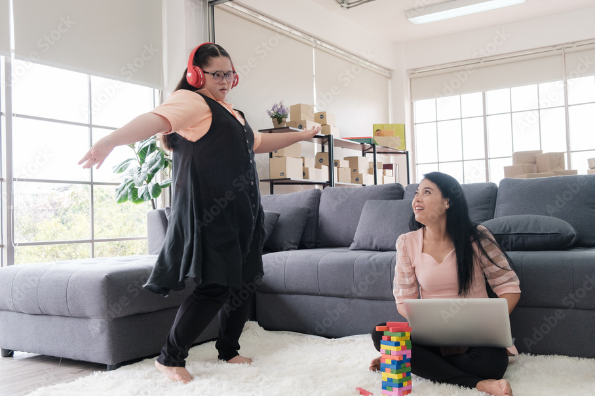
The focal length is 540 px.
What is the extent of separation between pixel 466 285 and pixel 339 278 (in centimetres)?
84

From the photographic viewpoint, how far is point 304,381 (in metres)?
1.96

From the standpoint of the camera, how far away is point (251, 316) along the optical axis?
3.08 metres

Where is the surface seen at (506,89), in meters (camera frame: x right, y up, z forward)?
(2.82, 1.47, 7.25)

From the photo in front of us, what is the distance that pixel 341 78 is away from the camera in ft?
22.3

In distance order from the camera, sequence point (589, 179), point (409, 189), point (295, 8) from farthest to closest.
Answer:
point (295, 8) → point (409, 189) → point (589, 179)

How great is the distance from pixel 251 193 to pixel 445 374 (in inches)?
37.7

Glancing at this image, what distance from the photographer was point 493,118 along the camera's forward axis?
739 centimetres

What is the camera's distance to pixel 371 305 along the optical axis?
262cm

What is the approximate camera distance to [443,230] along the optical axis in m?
2.08

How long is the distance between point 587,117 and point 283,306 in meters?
5.53

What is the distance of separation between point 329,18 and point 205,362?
201 inches

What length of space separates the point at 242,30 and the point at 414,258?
3.73 metres

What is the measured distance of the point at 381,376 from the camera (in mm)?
2003

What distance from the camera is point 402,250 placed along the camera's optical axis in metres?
2.12

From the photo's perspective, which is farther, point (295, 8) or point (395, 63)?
point (395, 63)

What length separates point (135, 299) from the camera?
2.34m

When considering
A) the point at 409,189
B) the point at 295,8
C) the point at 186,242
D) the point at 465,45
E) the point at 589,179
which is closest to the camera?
the point at 186,242

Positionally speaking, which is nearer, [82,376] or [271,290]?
[82,376]

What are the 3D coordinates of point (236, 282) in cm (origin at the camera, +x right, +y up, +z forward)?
(-23, -31, 198)

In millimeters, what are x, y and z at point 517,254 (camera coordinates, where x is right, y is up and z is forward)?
(954, -247, 2341)

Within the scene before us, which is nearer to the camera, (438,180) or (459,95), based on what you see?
(438,180)

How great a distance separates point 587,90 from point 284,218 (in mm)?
5204
